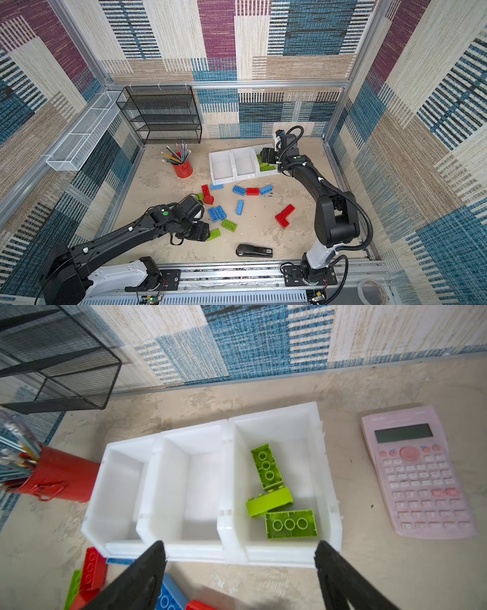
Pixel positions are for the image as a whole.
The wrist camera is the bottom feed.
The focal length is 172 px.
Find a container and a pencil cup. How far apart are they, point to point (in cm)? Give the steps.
Container: at (328, 495), depth ≈ 17.6 cm
Pencil cup: at (61, 477), depth ≈ 33.3 cm
Offset across the image ≈ 44.1 cm
Depth offset = 33.3 - 17.6 = 15.7 cm
Total distance = sqrt(offset across the image^2 + depth offset^2) = sqrt(44.1^2 + 15.7^2) = 46.8 cm
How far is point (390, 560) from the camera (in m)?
0.203
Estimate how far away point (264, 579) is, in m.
0.235
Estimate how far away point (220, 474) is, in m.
0.221
